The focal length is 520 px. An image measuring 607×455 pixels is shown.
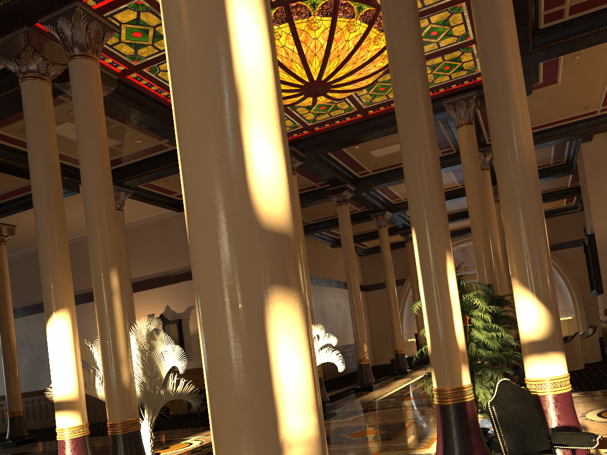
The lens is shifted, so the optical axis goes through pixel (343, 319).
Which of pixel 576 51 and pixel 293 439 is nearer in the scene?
pixel 293 439

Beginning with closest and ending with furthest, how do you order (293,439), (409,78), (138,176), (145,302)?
(293,439)
(409,78)
(138,176)
(145,302)

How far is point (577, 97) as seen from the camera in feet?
38.3

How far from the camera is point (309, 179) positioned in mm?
14658

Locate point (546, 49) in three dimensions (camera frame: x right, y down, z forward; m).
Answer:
(3.37, -4.59, 8.76)

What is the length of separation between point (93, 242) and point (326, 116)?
6.24m

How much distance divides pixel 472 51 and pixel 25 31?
680 centimetres

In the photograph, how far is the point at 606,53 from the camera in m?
9.81

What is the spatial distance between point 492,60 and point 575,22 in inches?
211

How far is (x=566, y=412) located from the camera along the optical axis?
434 centimetres

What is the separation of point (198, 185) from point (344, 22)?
6.88 metres

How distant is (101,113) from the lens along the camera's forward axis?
20.7ft

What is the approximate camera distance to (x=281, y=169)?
5.17 ft

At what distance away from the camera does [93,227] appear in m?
6.14

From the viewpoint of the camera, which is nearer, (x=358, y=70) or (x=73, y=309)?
(x=73, y=309)

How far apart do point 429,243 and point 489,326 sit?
55.8 inches

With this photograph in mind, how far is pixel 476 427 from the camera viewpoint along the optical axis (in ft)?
15.3

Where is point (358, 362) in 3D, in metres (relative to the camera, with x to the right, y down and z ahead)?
(0.44, 1.23, 14.54)

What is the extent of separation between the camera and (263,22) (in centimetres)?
160

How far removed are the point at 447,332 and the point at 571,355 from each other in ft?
28.3

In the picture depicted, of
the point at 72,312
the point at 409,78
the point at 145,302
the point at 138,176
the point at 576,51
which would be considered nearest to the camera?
the point at 409,78

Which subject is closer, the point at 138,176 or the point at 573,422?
the point at 573,422

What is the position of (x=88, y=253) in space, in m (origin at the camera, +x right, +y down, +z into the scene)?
(-8.58, -2.18, 17.20)
